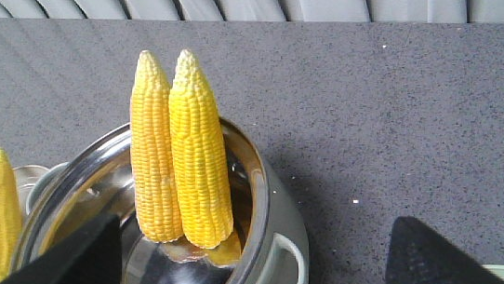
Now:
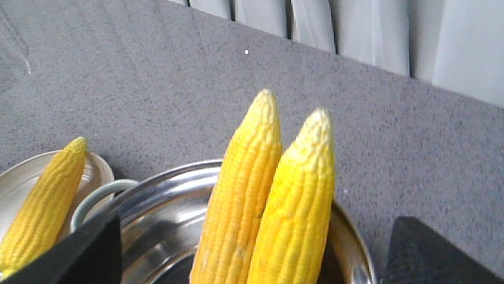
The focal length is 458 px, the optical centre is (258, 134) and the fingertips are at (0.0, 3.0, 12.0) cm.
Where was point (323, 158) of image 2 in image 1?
[197, 84]
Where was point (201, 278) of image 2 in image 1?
[144, 213]
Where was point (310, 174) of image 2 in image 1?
[190, 98]
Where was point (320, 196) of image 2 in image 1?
[204, 112]
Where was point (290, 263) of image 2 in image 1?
[200, 171]
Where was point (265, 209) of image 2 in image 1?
[171, 139]
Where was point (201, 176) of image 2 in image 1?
[123, 138]
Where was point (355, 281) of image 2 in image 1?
[252, 170]
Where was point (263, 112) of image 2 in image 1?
[147, 67]
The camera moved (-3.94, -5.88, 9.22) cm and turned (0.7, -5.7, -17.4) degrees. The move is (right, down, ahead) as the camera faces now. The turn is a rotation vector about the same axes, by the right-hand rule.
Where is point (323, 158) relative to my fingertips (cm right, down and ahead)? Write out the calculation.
In image 1: (197, 84)
Lens distortion: small
With the camera's turn undone = (197, 84) rotated by (-0.7, 5.7, 17.4) degrees = (259, 81)
Parallax in y = 81 - 158 = -77 px
Pixels from centre = 81 - 134 = -53 px
Depth = (focal length × move down - pixels from centre × move ahead) / parallax = (458 × (-5.88) - (-53) × 9.22) / (-77) = (-2693.04 - (-488.66)) / (-77) = -2204.38 / (-77) = 28.6 cm
Right of the camera = (x - centre x) × depth / focal length = (323 - 258) × 28.6 / 458 = 4.1 cm
Down from the camera = (y - centre y) × depth / focal length = (158 - 134) × 28.6 / 458 = 1.5 cm
Offset = (right, down, depth) - fingertips = (4.1, 1.5, 28.6) - (0.0, 3.0, 12.0) = (4.1, -1.5, 16.6) cm
Would the fingertips close on that exact spot? no
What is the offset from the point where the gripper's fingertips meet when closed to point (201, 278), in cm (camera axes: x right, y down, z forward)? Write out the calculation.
In image 1: (144, 213)
Lens distortion: small
With the camera's turn undone = (144, 213) rotated by (-0.7, 5.7, 17.4) degrees = (172, 187)
Parallax in y = 187 - 278 = -91 px
Pixels from centre = 187 - 134 = 53 px
Depth = (focal length × move down - pixels from centre × move ahead) / parallax = (458 × (-5.88) - 53 × 9.22) / (-91) = (-2693.04 - 488.66) / (-91) = -3181.7 / (-91) = 35.0 cm
Right of the camera = (x - centre x) × depth / focal length = (201 - 258) × 35.0 / 458 = -4.4 cm
Down from the camera = (y - centre y) × depth / focal length = (278 - 134) × 35.0 / 458 = 11.0 cm
Offset = (right, down, depth) - fingertips = (-4.4, 11.0, 35.0) - (0.0, 3.0, 12.0) = (-4.4, 8.0, 23.0) cm
Would the fingertips close on that exact spot? no
